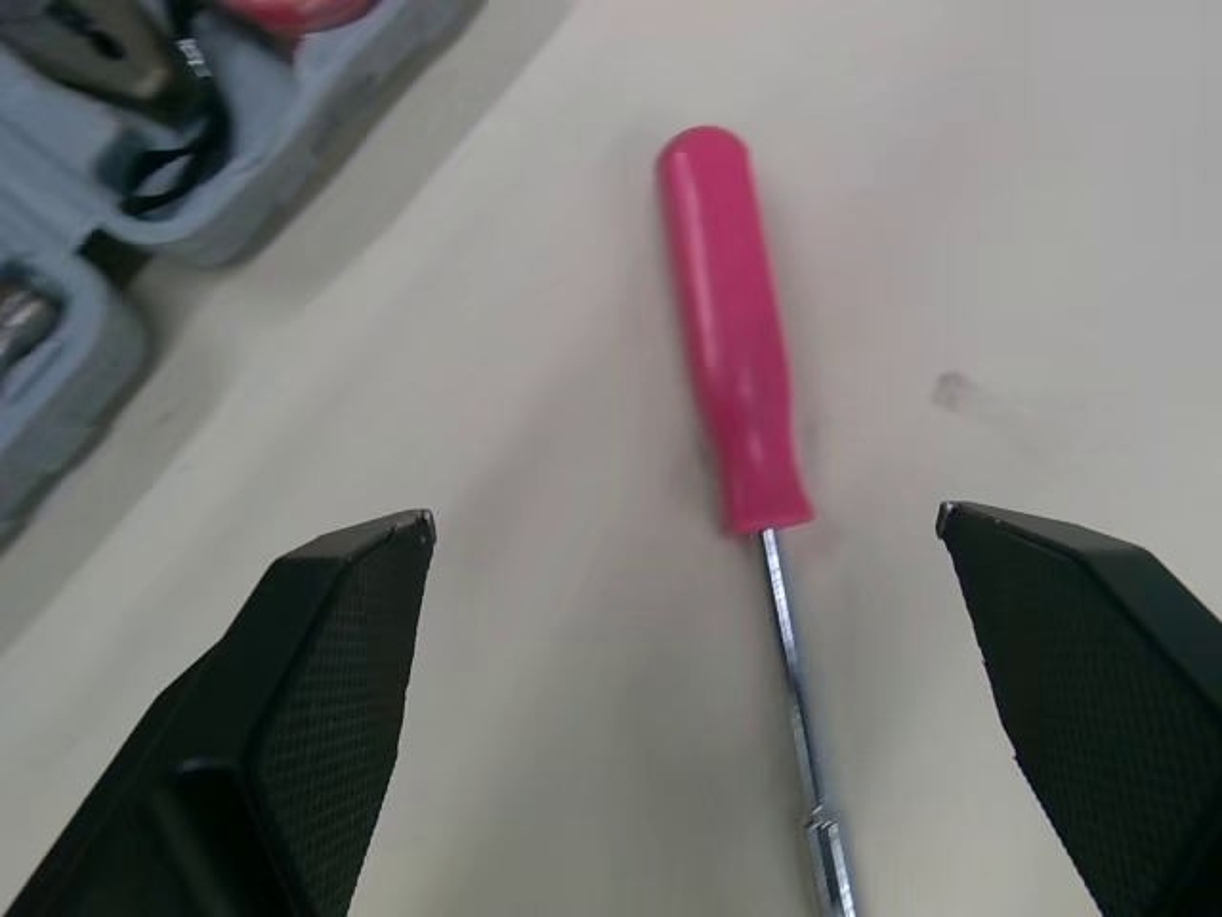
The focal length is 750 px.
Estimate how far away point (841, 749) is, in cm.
14.4
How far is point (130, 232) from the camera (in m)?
0.153
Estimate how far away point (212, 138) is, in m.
0.164
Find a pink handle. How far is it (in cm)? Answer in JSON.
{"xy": [728, 300], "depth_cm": 14.9}
